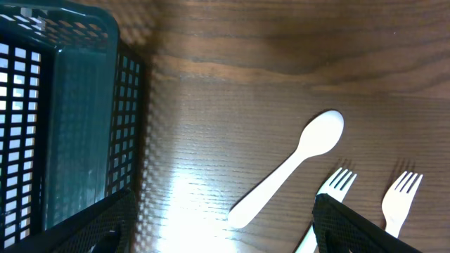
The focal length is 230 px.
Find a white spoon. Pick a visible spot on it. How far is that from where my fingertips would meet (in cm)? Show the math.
Where the fingertips would meet: pixel (222, 209), depth ≈ 9.5 cm
White spoon: pixel (322, 132), depth ≈ 23.0 cm
Ahead = object depth − fingertip depth = 23.0 − 9.5 = 13.5 cm
Right of the fingertips ≈ 10.1 cm
Down from the fingertips ≈ -2.8 cm
Total distance = √(ahead² + right² + down²) = √(13.5² + 10.1² + (-2.8)²) = 17.1 cm
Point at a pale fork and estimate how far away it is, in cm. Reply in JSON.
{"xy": [399, 197], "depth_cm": 22.9}
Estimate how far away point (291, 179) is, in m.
0.24
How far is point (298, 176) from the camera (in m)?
0.24
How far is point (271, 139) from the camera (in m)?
0.24
